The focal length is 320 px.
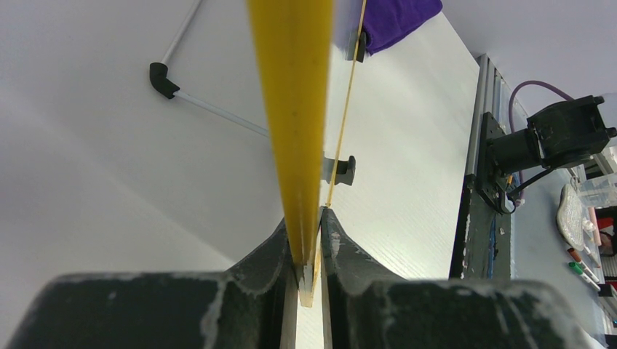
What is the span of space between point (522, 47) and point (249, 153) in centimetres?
70.4

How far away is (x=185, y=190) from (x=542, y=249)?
24.71 inches

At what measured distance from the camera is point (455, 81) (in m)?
0.535

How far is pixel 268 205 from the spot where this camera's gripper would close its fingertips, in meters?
0.097

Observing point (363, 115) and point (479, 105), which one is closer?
point (363, 115)

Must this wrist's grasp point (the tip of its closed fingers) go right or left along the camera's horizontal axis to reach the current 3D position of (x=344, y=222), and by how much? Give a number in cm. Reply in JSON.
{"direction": "right", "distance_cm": 3.0}

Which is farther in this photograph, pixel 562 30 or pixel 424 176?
pixel 562 30

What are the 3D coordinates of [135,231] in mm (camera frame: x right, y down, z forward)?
(-103, 33, 181)

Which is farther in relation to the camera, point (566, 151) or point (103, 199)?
point (566, 151)

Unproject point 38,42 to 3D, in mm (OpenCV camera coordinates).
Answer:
(-157, -76, 178)

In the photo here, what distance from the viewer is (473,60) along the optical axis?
623 mm

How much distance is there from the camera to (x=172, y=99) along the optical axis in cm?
21.8

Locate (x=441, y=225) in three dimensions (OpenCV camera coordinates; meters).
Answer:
(0.155, 0.060, 0.380)

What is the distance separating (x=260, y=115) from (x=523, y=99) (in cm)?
75.2

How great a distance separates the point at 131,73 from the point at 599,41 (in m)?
0.821

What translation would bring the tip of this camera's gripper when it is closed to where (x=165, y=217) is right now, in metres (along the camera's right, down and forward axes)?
(-0.089, 0.007, 0.044)

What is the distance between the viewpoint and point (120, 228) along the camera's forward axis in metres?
0.177

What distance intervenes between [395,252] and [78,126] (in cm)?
27.7

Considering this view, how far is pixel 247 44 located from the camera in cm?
27.4

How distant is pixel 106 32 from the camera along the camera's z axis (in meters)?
0.203

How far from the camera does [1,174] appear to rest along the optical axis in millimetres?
153

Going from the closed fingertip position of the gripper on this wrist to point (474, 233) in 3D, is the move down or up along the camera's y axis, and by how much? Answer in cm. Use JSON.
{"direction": "down", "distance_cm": 6.0}

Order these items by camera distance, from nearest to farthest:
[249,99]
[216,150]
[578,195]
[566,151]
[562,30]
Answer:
1. [216,150]
2. [249,99]
3. [566,151]
4. [562,30]
5. [578,195]

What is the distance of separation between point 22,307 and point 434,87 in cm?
50.0

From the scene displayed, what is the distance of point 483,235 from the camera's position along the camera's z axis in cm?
43.3

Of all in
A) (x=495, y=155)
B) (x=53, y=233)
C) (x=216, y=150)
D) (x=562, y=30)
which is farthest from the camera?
(x=562, y=30)

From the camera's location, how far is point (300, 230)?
78 millimetres
